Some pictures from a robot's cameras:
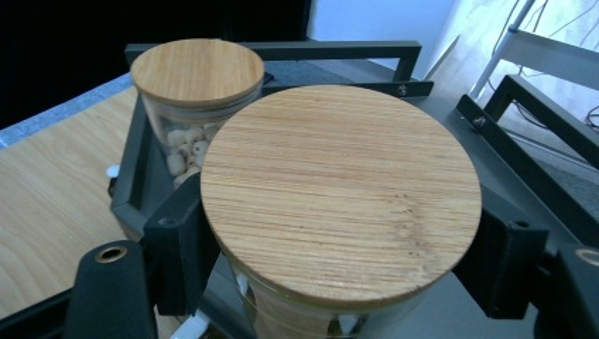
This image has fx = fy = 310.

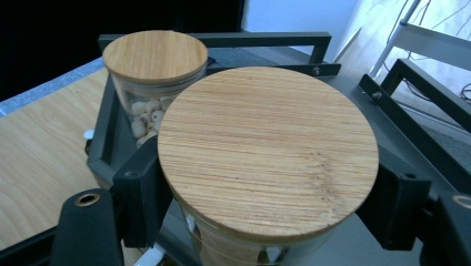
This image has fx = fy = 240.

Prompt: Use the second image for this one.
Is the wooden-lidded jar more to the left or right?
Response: left

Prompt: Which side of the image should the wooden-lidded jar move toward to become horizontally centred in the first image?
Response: right

